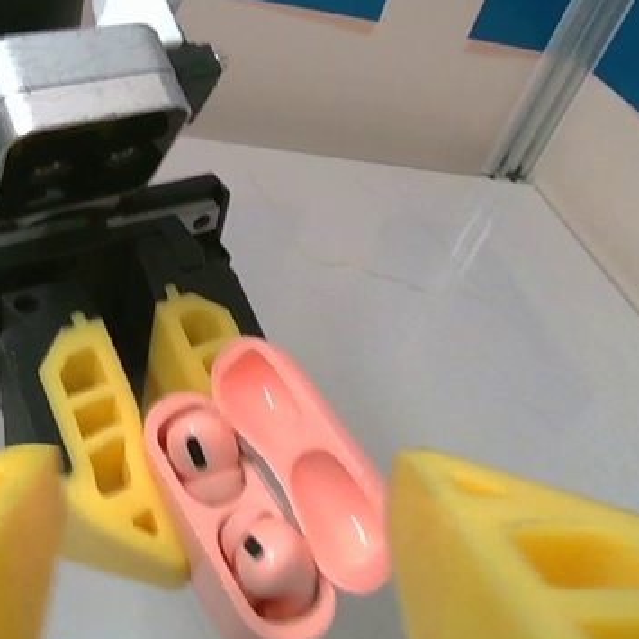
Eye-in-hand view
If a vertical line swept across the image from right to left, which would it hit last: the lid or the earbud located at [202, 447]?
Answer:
The earbud
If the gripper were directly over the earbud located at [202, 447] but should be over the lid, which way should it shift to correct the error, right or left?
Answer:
Right
